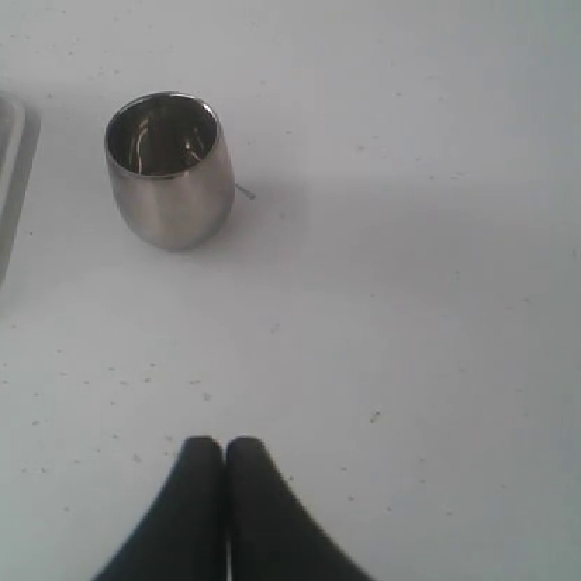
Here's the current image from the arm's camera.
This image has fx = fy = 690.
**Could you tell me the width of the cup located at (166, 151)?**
That'd be about 7.0 cm.

